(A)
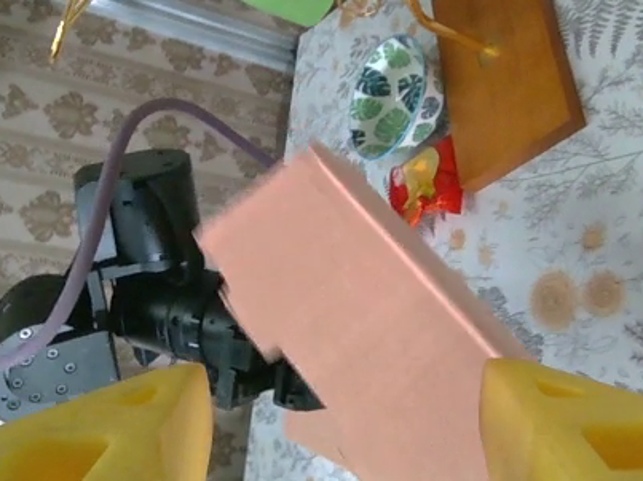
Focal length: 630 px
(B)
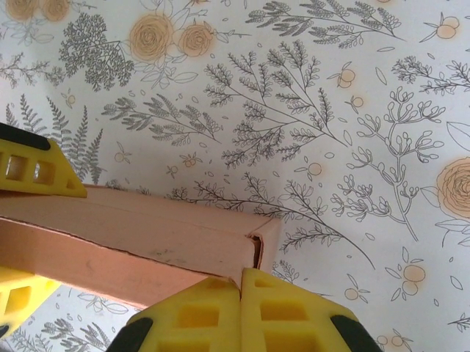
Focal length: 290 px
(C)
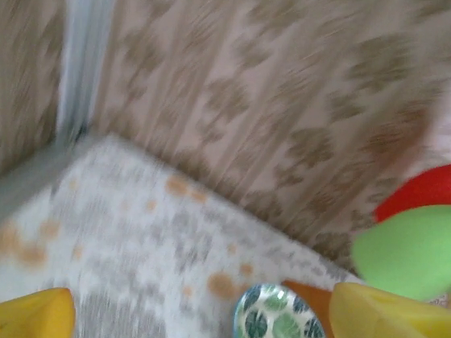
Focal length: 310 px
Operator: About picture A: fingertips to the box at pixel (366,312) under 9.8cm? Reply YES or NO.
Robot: YES.
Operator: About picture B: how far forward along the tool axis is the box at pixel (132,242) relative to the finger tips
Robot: 1.2cm or so.
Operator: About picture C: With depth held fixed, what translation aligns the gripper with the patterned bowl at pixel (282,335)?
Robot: Needs 10.6cm right and 27.0cm down to point at the patterned bowl at pixel (282,335).
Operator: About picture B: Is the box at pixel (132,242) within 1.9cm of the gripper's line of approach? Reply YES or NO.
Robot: NO.
